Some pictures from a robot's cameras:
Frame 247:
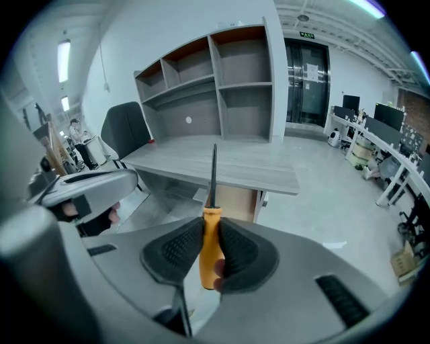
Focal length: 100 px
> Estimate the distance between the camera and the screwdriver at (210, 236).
The camera is 4.1 inches from the screwdriver at (210, 236).
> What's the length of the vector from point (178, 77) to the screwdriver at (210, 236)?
My estimate is 33.1 inches.
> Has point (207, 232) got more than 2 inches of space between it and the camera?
Yes
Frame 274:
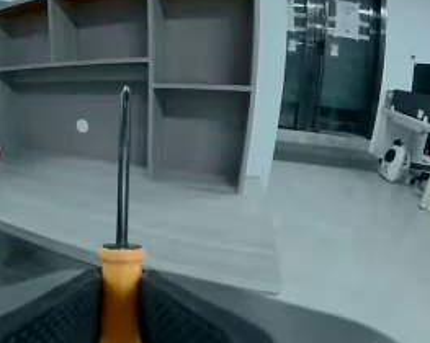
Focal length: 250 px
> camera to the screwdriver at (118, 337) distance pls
It's 3.9 inches away.
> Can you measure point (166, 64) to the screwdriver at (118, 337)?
Looks like 27.8 inches.
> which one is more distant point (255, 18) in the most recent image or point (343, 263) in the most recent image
Point (343, 263) in the most recent image.
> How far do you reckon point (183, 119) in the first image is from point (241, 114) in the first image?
About 17.3 inches apart.
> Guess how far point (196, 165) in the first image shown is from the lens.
Somewhere near 15.3 inches.
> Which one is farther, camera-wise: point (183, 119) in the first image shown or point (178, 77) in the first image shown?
Point (183, 119) in the first image shown, by depth.
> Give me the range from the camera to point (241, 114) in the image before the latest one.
Point (241, 114) in the image before the latest one sits about 21.5 inches away.
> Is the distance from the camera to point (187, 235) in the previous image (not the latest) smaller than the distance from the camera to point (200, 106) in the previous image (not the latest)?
Yes
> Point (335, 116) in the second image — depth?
131.1 inches or so.
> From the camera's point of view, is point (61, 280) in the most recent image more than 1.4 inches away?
Yes
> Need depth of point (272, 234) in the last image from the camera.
Estimated at 21.2 inches.
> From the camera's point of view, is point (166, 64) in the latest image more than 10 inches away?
Yes
